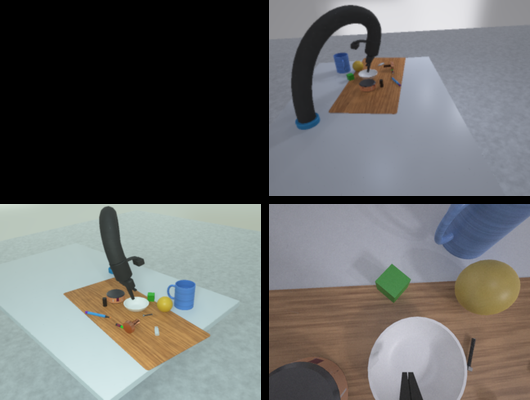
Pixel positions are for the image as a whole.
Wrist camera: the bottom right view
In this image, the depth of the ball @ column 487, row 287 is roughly 0.137 metres.
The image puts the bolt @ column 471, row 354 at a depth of 0.175 metres.
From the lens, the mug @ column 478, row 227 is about 0.154 metres away.
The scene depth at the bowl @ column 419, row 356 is 0.172 metres.
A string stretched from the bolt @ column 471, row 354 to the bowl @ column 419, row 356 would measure 0.068 metres.
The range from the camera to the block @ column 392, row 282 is 0.161 metres.
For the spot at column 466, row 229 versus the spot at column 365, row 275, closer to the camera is the spot at column 466, row 229.
